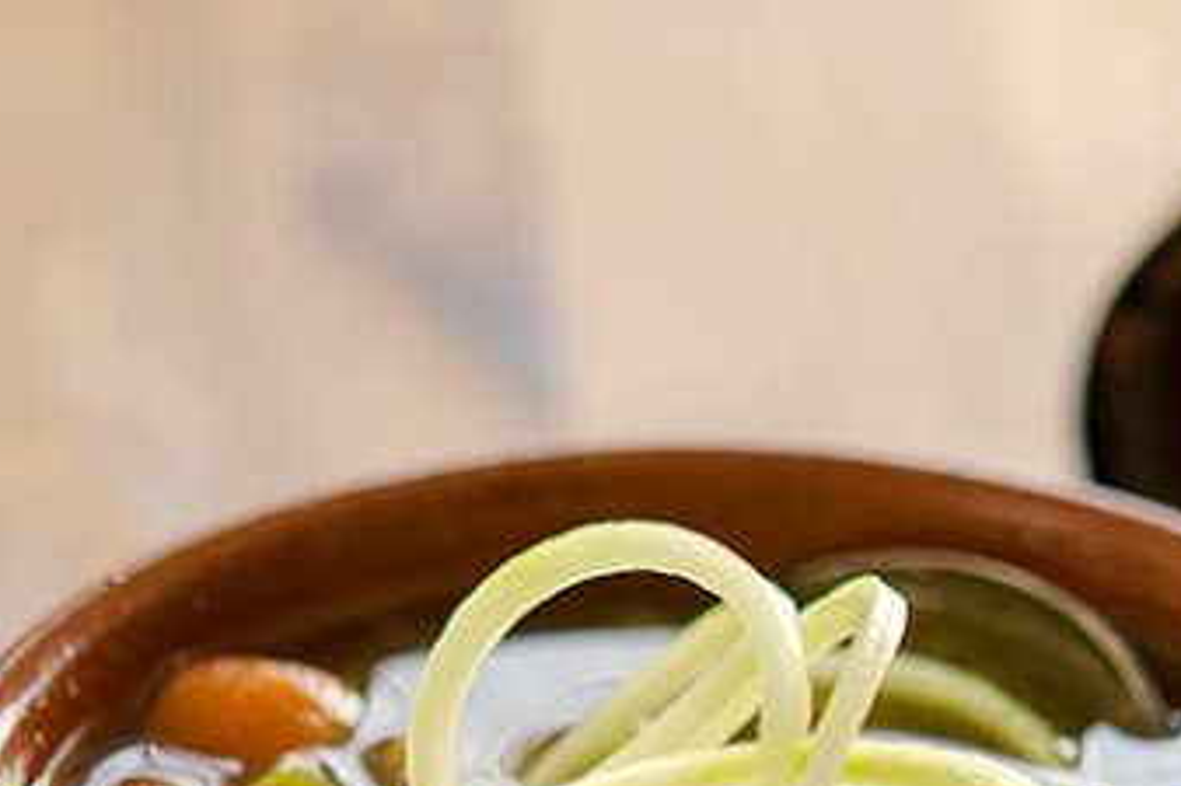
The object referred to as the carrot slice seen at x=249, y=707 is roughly 19 mm long.
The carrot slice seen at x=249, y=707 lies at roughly 500 mm from the camera.
